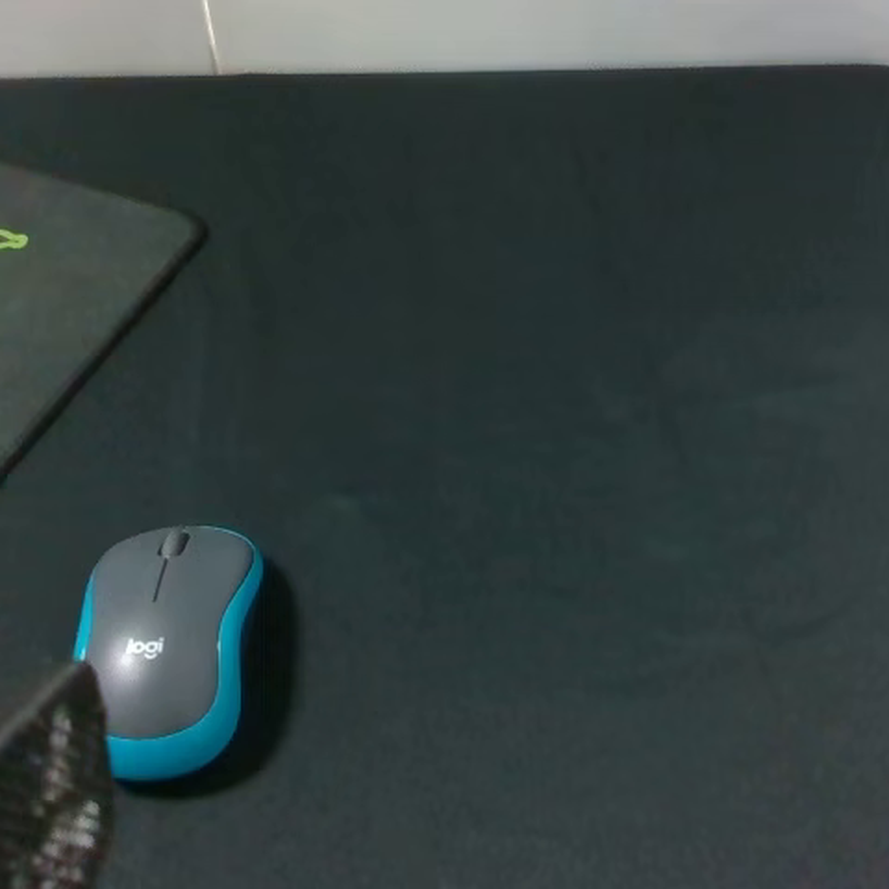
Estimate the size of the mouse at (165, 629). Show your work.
True size ≈ 8.7 cm
Endpoints: (141, 781), (182, 526)
Size in the image = √((182 - 141)² + (781 - 526)²) = 258 px
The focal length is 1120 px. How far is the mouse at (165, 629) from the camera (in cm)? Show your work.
Depth = focal length × true size / size in the image = 1120 × 8.7 / 258 = 37.8 cm
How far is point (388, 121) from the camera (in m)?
0.611
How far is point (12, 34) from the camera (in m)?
0.610
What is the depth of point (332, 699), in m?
0.390
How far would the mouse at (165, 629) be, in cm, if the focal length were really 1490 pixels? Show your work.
Depth = focal length × true size / size in the image = 1490 × 8.7 / 258 = 50.2 cm
